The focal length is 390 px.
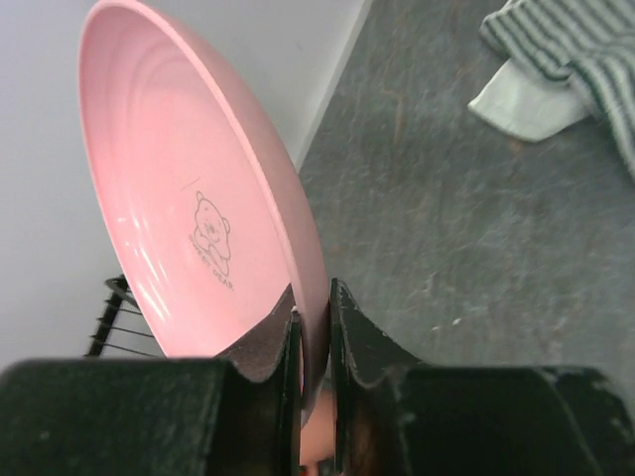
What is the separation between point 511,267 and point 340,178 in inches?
11.48

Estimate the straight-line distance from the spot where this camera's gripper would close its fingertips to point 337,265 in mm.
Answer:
438

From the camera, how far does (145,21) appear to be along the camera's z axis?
0.14 metres

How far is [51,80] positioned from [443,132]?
48.6cm

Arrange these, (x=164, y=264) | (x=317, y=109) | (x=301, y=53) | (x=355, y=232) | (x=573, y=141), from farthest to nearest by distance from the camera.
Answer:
(x=317, y=109)
(x=301, y=53)
(x=355, y=232)
(x=573, y=141)
(x=164, y=264)

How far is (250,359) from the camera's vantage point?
0.08 meters

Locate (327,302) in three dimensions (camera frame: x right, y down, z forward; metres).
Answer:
(0.002, 0.020, 0.123)

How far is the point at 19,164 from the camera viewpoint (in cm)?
42.8

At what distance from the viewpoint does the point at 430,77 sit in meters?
0.58

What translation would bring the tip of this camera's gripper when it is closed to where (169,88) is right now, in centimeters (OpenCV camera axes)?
(-6.6, -8.5, 2.1)

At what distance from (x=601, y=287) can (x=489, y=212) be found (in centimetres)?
14.2

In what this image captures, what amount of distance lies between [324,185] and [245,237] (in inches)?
18.85

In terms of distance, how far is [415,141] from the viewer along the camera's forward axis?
56.7 cm

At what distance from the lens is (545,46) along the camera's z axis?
472 millimetres

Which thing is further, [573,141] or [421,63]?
[421,63]

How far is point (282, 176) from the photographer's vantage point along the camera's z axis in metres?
0.11

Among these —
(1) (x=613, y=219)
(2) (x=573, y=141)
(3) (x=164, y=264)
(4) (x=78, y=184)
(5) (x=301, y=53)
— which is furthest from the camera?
(5) (x=301, y=53)

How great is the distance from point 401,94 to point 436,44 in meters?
0.09

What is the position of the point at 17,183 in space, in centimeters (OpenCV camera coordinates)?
(-34.3, -6.3, 43.1)

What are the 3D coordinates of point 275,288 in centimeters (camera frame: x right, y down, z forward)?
(-2.1, 2.1, 16.8)

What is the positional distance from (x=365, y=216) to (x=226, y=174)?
0.43m

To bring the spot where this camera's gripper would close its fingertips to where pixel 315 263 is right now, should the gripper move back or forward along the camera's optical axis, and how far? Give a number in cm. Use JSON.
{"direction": "back", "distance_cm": 3.3}

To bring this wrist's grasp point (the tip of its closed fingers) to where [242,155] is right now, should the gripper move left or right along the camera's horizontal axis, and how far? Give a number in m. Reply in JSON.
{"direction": "left", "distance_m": 0.030}

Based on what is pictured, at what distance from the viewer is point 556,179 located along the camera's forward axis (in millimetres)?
444

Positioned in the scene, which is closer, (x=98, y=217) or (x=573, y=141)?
(x=573, y=141)

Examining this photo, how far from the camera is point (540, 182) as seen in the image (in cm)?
45.3
